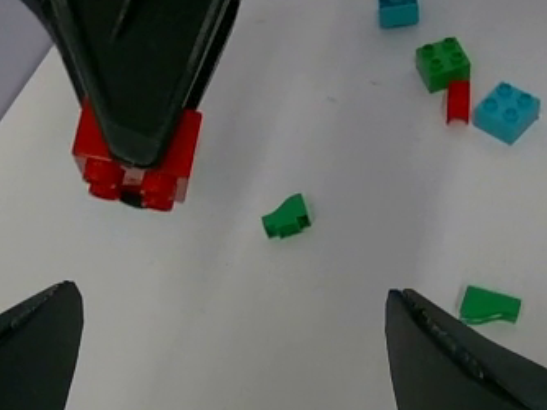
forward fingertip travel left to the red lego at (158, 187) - 48 mm
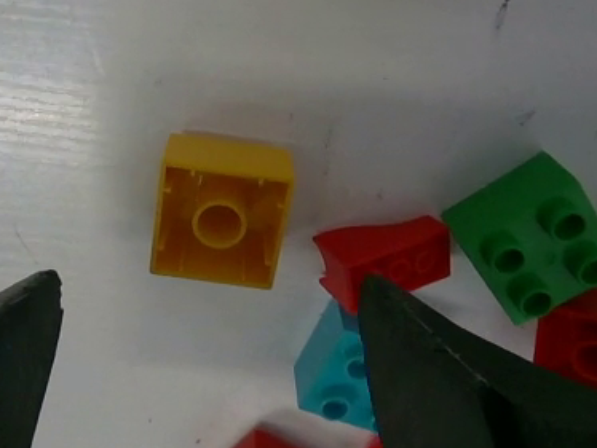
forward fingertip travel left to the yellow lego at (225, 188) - 21 mm
